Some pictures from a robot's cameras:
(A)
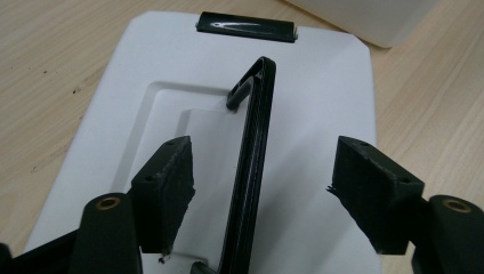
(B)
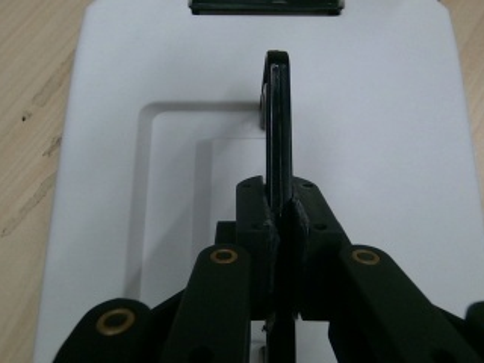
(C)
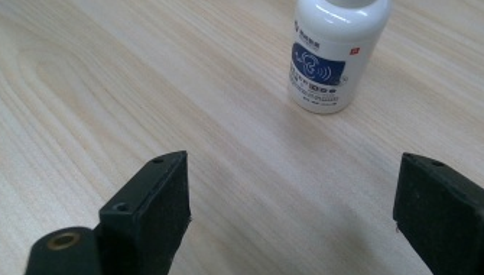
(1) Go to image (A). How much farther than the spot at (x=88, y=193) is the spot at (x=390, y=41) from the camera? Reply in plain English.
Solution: Relative to the spot at (x=88, y=193), the spot at (x=390, y=41) is further back by 0.051 m.
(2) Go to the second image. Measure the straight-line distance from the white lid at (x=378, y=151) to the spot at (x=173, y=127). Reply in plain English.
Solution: Straight-line distance, the white lid at (x=378, y=151) to the spot at (x=173, y=127): 0.086 m.
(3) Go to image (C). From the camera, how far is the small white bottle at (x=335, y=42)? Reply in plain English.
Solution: By my estimate, the small white bottle at (x=335, y=42) is 0.100 m from the camera.
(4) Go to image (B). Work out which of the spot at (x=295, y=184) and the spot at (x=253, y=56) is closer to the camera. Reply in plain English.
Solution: Depth-wise, of the spot at (x=295, y=184) and the spot at (x=253, y=56), the nearer is the spot at (x=295, y=184).
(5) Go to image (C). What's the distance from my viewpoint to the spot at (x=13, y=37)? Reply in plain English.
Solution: By my estimate, the spot at (x=13, y=37) is 0.166 m from the camera.
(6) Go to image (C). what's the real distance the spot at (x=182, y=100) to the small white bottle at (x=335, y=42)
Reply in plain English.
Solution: The distance of the spot at (x=182, y=100) from the small white bottle at (x=335, y=42) is about 0.074 m.
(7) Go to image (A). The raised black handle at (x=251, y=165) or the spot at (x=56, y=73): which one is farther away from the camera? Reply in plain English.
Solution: Seen from the camera, of the raised black handle at (x=251, y=165) and the spot at (x=56, y=73) the further one is the spot at (x=56, y=73).
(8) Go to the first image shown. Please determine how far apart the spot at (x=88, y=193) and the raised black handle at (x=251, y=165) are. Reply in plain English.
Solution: The spot at (x=88, y=193) and the raised black handle at (x=251, y=165) sit about 0.099 m from each other.
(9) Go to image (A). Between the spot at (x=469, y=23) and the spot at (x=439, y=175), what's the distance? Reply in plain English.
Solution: Between the spot at (x=469, y=23) and the spot at (x=439, y=175), the distance is 0.144 m.
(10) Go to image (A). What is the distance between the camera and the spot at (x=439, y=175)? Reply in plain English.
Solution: Relative to the camera, the spot at (x=439, y=175) sits at a depth of 0.161 m.
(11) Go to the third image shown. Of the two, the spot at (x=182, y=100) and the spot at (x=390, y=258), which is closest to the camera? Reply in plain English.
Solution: Comparing the spot at (x=182, y=100) with the spot at (x=390, y=258), the nearer to the camera is the spot at (x=390, y=258).
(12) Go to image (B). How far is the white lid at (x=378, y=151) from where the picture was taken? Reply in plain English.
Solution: The distance between the lens and the white lid at (x=378, y=151) is 0.130 m.
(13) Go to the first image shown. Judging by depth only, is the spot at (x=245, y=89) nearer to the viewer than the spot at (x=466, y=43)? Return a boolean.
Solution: True
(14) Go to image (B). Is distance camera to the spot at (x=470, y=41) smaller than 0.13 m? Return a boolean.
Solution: False
